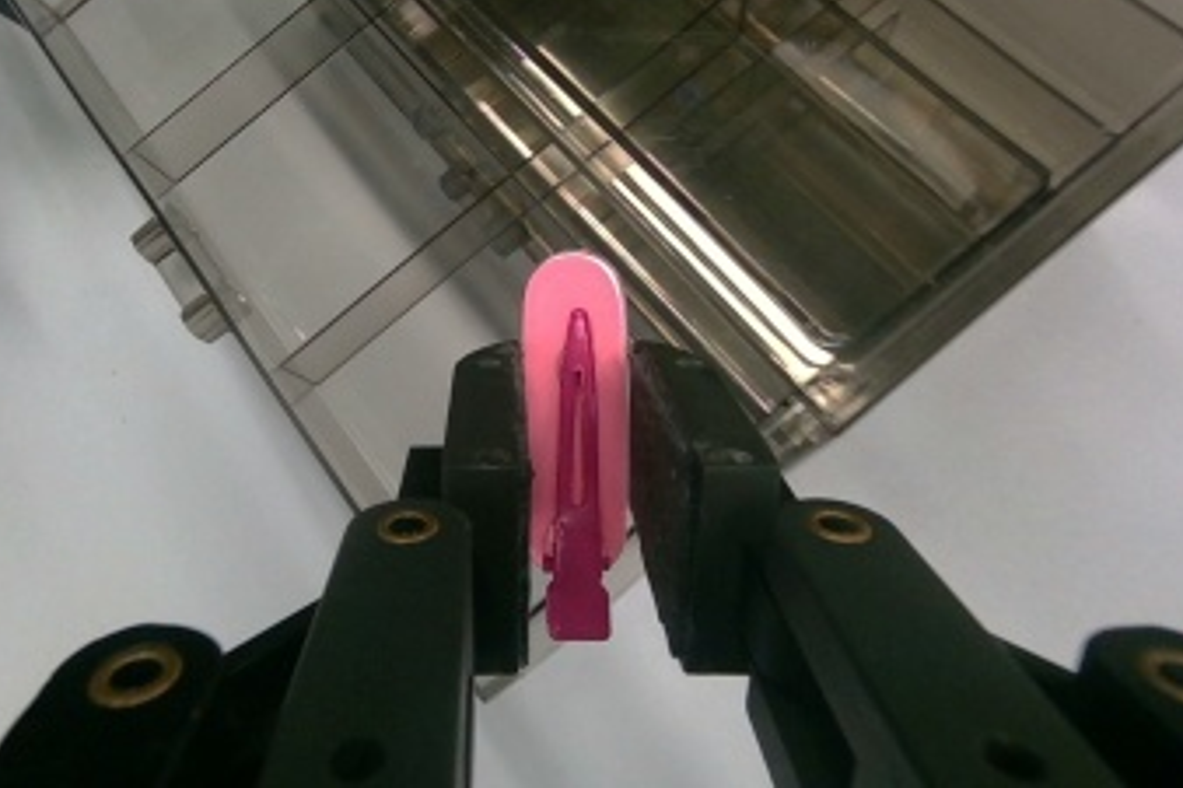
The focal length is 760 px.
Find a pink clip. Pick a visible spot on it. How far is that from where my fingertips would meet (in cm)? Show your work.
Where the fingertips would meet: at (576, 425), depth ≈ 11.2 cm
Pink clip: at (575, 376), depth ≈ 9.6 cm
Ahead = object depth − fingertip depth = 9.6 − 11.2 = -1.6 cm
Right of the fingertips ≈ -0.1 cm
Down from the fingertips ≈ -0.7 cm
Total distance = √(ahead² + right² + down²) = √((-1.6)² + (-0.1)² + (-0.7)²) = 1.7 cm
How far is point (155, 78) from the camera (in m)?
0.303
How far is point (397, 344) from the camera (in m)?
0.251
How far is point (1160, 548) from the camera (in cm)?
19.7
